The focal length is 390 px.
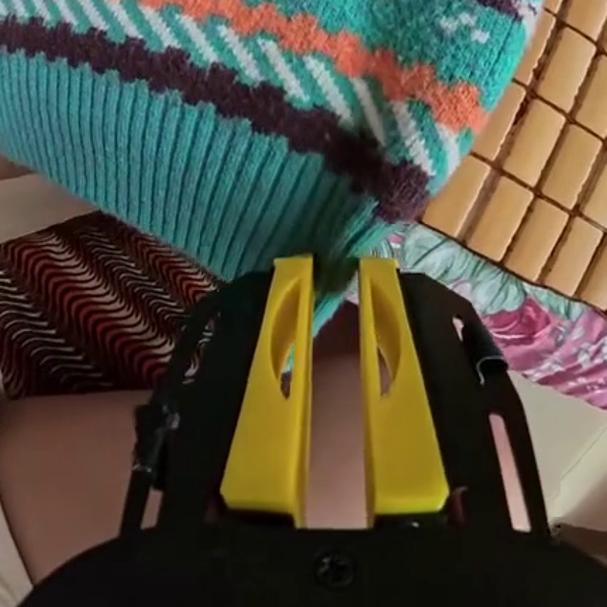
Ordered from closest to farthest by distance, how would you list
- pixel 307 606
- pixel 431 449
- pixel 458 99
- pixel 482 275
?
pixel 307 606
pixel 431 449
pixel 458 99
pixel 482 275

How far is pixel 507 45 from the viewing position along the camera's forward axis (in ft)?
0.341

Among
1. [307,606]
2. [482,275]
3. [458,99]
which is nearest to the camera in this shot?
[307,606]

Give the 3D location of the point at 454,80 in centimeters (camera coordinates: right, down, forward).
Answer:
(5.1, -7.5, 11.3)

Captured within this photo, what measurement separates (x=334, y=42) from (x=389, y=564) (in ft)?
0.506

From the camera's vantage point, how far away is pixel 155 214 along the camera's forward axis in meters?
0.182

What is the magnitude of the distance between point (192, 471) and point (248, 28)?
15.0 centimetres

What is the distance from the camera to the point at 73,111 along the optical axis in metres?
0.158

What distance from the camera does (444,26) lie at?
0.353 ft

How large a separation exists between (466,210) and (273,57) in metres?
0.103

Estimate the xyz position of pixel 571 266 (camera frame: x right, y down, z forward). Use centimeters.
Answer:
(12.5, -1.5, 15.7)

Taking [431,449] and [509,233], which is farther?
[509,233]

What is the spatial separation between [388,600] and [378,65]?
5.92 inches

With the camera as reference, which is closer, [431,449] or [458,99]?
[431,449]

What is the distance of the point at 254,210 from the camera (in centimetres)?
16.2

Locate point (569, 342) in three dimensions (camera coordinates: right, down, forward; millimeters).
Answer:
(141, 24, 180)

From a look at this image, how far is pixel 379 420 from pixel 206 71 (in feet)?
0.471

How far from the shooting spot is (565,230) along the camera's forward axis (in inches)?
5.97

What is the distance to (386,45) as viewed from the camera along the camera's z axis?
0.394 feet

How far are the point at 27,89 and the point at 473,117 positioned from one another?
21.1 cm

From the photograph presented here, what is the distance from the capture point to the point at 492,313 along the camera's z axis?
0.181 meters

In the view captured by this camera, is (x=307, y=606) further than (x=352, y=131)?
No

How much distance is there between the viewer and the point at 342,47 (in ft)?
0.413
